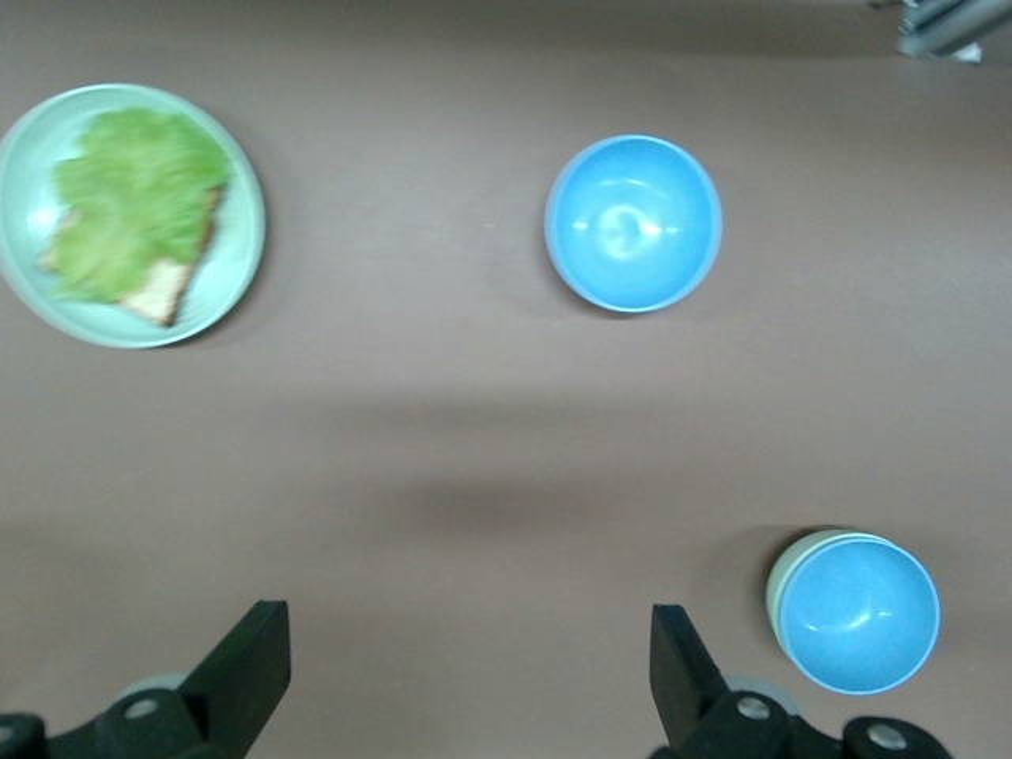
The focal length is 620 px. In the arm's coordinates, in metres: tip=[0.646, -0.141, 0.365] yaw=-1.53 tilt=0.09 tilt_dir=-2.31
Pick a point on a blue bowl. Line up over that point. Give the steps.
Blue bowl: at (634, 204)
Where the gripper would land: (471, 393)
Error right in the picture ≈ 0.140 m
Error up in the picture ≈ 0.156 m
Picture right, in the arm's axes = (cos(yaw), sin(yaw)) = (cos(-1.53), sin(-1.53)) = (0.041, -0.999)
Picture up, in the arm's axes = (-sin(yaw), cos(yaw)) = (0.999, 0.041)
Move = error right · picture right + error up · picture up = 0.140 · (0.041, -0.999) + 0.156 · (0.999, 0.041) = (0.162, -0.133) m
New position = tip + move = (0.646, -0.141) + (0.162, -0.133) = (0.808, -0.274) m
Length of the move = √(0.162² + (-0.133)²) = 0.210 m
Already lined up (within 0.02 m)? 0.210 ≥ 0.02, so no
